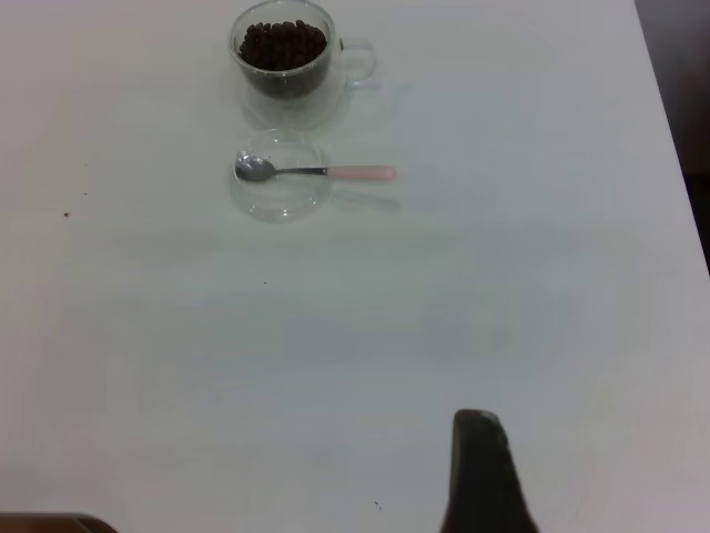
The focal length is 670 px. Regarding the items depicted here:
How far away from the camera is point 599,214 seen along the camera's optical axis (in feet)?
1.794

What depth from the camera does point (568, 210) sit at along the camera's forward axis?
55.1 cm

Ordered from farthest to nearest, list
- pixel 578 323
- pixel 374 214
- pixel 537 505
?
pixel 374 214 → pixel 578 323 → pixel 537 505

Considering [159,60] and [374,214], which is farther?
[159,60]

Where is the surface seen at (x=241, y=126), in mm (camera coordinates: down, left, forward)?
(-132, 97, 611)

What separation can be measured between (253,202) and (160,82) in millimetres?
170

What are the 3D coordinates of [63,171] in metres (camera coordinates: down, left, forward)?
(-0.088, 0.249, 0.596)

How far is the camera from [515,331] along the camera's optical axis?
0.502m

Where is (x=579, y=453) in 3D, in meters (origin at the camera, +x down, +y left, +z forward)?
(0.122, -0.155, 0.458)

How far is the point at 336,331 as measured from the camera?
0.510m

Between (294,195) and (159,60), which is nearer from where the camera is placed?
(294,195)

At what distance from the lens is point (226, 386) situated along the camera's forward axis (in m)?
0.493

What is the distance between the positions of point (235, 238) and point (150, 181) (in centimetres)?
9.9

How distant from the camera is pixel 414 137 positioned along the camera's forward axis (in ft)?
1.951

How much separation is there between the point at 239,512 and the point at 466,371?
185 mm

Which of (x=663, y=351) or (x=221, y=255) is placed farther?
(x=221, y=255)

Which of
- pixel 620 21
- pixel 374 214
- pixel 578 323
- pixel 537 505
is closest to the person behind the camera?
pixel 537 505

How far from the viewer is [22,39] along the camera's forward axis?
68.0 cm

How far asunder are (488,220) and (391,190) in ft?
0.279

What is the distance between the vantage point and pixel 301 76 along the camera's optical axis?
0.544 m

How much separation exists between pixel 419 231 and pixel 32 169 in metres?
0.344

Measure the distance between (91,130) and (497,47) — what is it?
1.258ft

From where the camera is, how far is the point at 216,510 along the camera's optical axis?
453mm
